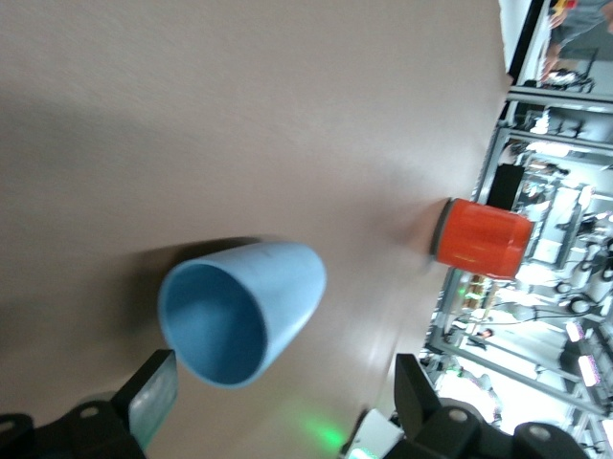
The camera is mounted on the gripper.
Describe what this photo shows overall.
A robot gripper's dark fingers reach in from the bottom edge over a plain brownish tabletop. A light blue cup lies on its side on the table, and a red-orange object with a dark rim is near the table's far edge. Beyond the table is a cluttered, brightly lit workspace with metal frames and equipment.
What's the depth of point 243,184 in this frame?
Around 263 millimeters.
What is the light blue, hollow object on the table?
It is a cup lying on its side.
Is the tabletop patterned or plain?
The tabletop is plain, with a smooth, slightly shiny brownish surface.
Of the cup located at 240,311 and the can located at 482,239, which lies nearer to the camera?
The cup.
